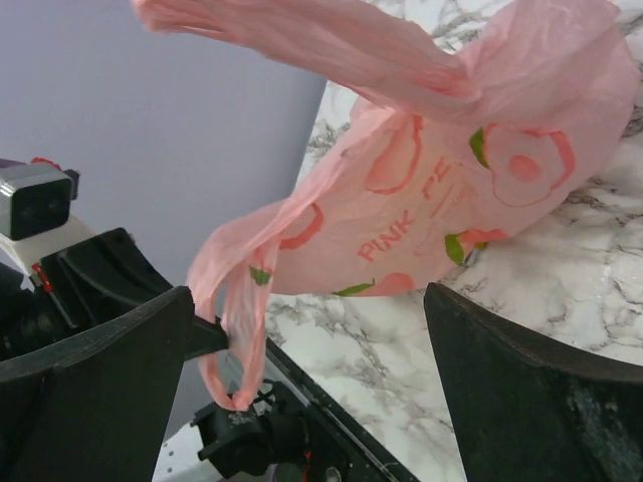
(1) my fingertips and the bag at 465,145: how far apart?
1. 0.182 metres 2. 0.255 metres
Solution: 1
